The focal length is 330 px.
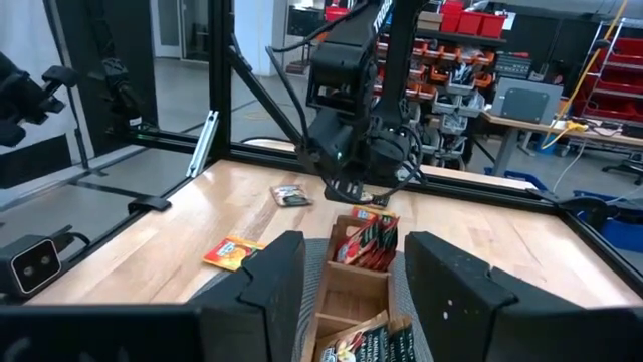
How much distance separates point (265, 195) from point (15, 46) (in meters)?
2.300

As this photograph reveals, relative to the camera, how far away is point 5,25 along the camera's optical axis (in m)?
1.835

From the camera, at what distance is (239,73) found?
2.096 ft

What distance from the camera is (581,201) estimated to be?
629 mm

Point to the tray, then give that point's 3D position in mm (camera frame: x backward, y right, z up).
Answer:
[358,287], at (-363, 39, -117)

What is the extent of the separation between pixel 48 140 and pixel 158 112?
128.1 centimetres

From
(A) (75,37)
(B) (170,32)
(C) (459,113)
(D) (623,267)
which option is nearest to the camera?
(D) (623,267)

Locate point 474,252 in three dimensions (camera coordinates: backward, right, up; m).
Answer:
(-0.497, 0.233, -0.108)

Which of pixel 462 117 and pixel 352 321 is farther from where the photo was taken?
pixel 462 117

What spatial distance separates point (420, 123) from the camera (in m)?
2.246

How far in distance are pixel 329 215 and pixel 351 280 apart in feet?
0.654

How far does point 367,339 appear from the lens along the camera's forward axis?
26.0 cm

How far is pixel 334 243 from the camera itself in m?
0.396

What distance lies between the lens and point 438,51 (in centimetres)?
192.8

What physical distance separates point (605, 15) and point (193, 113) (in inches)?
174.38

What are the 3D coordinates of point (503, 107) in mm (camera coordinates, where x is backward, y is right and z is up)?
(-2009, 1128, 472)

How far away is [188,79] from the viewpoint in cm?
445.0

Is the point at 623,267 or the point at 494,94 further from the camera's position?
the point at 494,94
